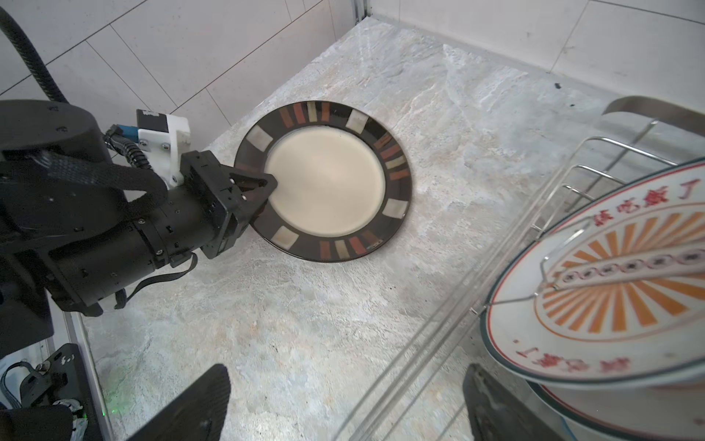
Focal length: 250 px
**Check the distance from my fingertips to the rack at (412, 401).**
19cm

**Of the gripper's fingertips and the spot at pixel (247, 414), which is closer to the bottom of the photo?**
the spot at pixel (247, 414)

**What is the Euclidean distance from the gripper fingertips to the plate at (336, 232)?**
22cm

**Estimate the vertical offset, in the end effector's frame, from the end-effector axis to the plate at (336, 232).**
down: 4cm

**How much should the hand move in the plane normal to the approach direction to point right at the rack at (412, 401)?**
right: 7cm, then down: 15cm

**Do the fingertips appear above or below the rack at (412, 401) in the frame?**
above

